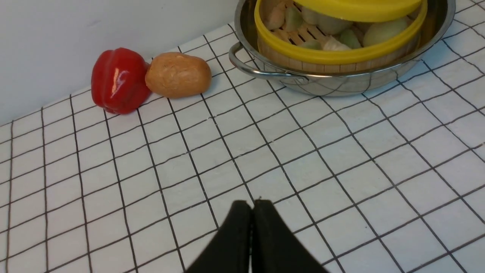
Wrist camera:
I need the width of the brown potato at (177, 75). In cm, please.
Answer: 8.6 cm
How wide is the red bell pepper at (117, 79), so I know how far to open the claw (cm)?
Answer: 7.3 cm
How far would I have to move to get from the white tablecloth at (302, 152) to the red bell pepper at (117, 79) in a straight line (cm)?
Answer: 26.4 cm
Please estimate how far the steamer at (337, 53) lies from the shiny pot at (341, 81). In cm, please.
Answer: 3.2 cm
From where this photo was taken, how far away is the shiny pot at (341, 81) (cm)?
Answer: 39.7 cm
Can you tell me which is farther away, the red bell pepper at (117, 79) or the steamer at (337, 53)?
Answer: The red bell pepper
